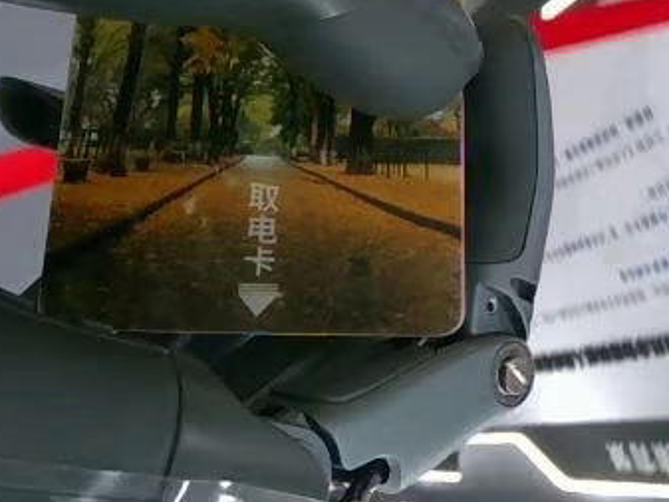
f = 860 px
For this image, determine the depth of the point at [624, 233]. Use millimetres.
approximately 3530 mm
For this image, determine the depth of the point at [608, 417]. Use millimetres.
approximately 3984 mm
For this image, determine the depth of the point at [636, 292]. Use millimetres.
approximately 3573 mm
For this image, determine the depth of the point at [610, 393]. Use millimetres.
approximately 3913 mm
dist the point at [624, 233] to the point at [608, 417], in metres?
approximately 0.976 m
